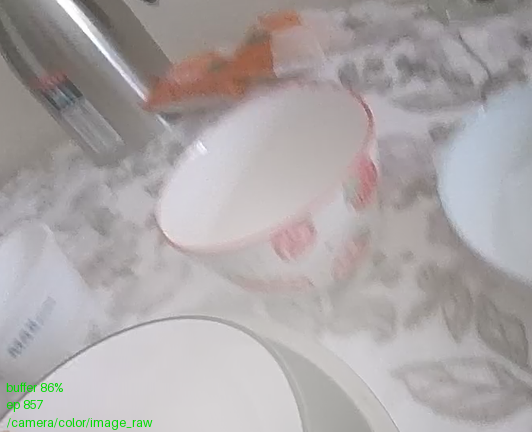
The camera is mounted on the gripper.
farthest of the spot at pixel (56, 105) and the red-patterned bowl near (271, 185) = the spot at pixel (56, 105)
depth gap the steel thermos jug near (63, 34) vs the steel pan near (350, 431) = 9.9 inches
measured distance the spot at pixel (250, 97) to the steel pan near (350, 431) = 13.0 inches
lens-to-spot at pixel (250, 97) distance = 16.7 inches
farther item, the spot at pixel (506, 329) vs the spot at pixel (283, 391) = the spot at pixel (506, 329)
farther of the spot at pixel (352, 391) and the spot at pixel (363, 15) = the spot at pixel (363, 15)
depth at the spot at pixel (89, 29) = 16.0 inches
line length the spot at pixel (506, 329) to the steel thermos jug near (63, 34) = 16.3 inches
